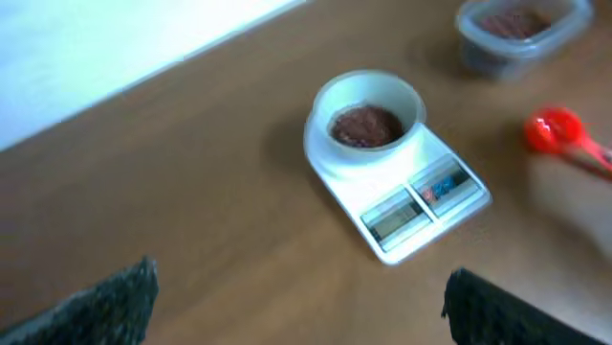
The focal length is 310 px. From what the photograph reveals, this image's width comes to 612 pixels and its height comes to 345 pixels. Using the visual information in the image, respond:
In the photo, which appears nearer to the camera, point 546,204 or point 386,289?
point 386,289

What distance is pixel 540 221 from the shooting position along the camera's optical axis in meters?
0.348

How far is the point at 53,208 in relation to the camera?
17.39 inches

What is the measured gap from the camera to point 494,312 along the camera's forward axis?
0.248 ft

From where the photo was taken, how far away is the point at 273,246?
37.2cm

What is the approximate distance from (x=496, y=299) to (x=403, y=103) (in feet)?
1.082

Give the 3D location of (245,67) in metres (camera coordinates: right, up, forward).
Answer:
(-0.109, 0.188, 0.554)

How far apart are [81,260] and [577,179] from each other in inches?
24.49

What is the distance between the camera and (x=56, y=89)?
0.509m

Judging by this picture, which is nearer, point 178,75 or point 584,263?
point 584,263

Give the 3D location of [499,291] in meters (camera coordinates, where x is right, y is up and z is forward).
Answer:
(0.048, -0.030, 0.077)

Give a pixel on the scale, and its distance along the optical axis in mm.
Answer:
(397, 182), 371 mm

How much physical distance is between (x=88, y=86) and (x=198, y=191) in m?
0.307

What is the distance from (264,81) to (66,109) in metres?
0.352

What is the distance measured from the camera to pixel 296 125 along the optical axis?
1.536ft

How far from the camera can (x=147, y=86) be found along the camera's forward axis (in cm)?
56.0

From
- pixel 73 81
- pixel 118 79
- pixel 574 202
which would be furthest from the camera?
pixel 118 79

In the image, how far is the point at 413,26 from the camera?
1.829 feet
